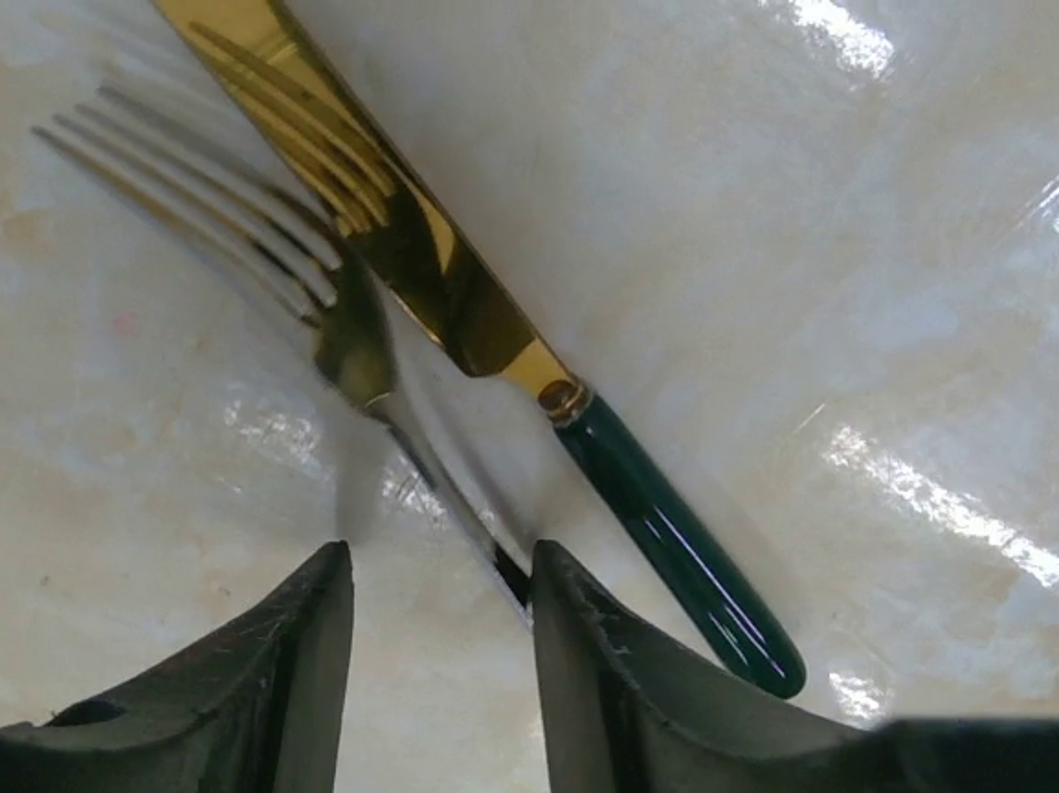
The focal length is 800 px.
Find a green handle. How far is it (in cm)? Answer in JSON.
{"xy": [724, 606], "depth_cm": 15.0}
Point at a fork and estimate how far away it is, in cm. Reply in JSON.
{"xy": [140, 151], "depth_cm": 11.2}
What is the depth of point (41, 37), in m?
0.104
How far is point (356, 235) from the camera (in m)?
0.117
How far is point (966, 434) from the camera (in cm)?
13.5
